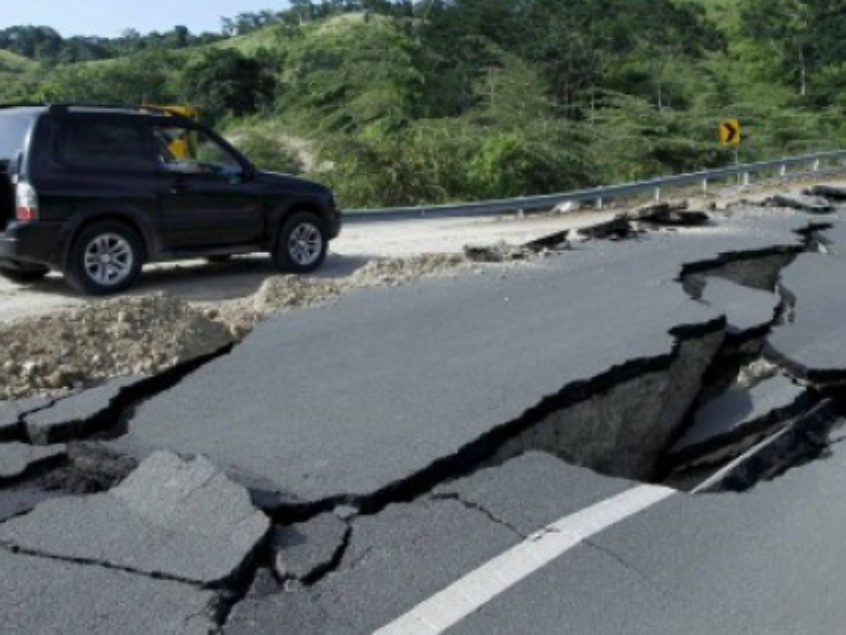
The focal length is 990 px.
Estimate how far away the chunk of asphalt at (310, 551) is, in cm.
370.1
